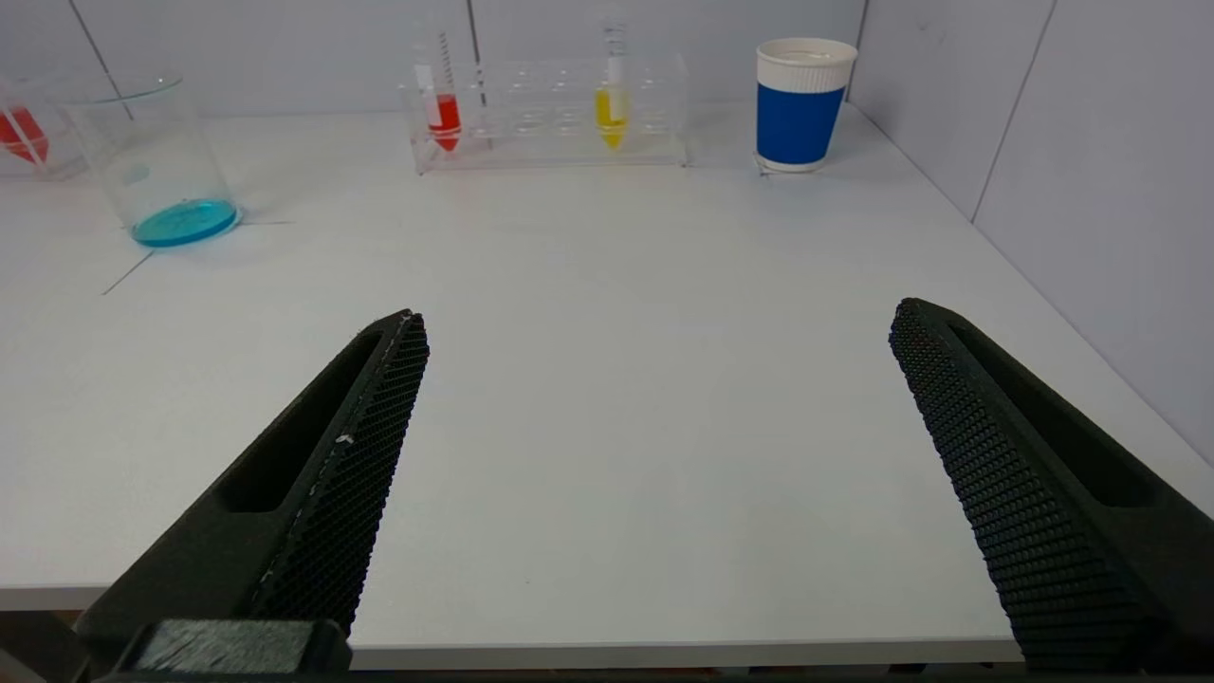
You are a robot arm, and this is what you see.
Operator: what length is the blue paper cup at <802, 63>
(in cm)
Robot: 11.0
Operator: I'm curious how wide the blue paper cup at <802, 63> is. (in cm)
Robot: 6.3
